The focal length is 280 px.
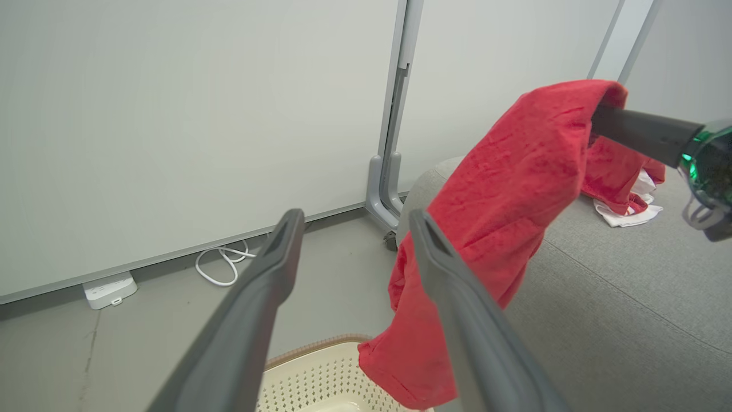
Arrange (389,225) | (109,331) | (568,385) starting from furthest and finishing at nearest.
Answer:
1. (389,225)
2. (109,331)
3. (568,385)

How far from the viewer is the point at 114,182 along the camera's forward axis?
526mm

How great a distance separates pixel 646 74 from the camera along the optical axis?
105.6 centimetres

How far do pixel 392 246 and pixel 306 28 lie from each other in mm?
610

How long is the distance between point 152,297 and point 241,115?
0.47m

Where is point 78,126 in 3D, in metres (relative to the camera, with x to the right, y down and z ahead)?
(-0.501, -0.124, 0.455)

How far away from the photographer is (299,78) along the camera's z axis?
0.62m

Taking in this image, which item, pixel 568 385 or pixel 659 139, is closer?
pixel 659 139

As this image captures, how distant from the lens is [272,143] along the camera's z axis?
0.66 metres

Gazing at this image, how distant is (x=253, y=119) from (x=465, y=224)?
568 millimetres

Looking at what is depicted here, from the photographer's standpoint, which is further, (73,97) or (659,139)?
(73,97)

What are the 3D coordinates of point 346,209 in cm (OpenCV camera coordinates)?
(-6.5, 3.8, 90.8)

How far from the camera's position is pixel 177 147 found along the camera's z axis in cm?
55.8

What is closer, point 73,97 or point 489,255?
point 489,255

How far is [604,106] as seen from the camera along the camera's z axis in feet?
0.52

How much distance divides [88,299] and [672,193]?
1.22m

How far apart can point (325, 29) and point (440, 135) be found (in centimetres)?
52.7

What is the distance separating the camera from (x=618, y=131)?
0.505ft

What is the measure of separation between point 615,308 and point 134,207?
2.726 ft

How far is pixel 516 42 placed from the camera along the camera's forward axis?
918mm

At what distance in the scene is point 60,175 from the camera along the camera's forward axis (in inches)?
18.60

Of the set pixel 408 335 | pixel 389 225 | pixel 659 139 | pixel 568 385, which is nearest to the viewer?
pixel 659 139

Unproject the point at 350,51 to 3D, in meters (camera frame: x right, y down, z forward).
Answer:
(-0.039, -0.347, 0.654)
